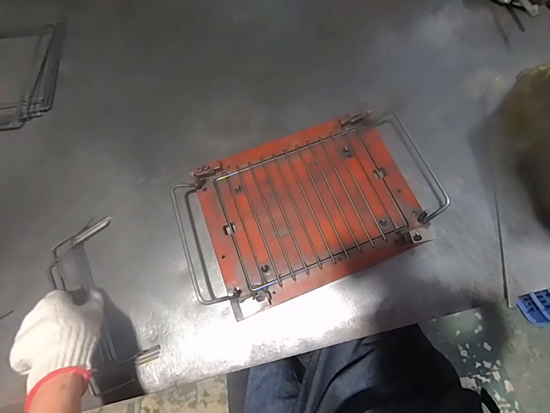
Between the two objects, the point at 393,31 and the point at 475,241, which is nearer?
the point at 475,241

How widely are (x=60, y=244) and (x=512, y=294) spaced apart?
25.57 inches

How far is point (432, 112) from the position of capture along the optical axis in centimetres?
50.3

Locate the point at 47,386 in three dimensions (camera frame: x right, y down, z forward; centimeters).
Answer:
(-21.6, 17.2, 33.3)

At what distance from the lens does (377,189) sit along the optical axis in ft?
1.571

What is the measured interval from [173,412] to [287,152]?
956 mm

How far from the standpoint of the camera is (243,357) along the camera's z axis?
0.428 meters

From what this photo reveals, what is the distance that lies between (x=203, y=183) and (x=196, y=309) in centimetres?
18.8

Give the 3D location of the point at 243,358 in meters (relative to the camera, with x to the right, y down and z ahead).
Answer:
(-0.040, 0.199, 0.428)

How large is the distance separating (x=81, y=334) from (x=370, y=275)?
1.156ft

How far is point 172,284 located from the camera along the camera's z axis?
1.557 feet

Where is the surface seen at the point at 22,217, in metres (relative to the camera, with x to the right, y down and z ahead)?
(-0.385, 0.017, 0.540)

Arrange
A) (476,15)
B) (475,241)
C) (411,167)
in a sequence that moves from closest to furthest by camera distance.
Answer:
(475,241)
(411,167)
(476,15)

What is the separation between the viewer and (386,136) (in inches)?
20.65

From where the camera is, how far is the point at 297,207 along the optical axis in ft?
1.584

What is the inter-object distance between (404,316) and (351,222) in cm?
14.6

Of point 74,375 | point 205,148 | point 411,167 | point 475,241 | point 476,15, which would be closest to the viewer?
point 74,375

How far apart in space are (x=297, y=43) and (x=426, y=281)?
1.665 feet

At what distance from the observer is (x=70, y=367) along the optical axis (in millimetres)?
345

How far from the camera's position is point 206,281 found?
18.59 inches

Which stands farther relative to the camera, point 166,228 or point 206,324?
point 166,228

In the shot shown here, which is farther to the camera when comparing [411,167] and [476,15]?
[476,15]

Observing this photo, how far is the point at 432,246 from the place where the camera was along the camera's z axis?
1.464ft
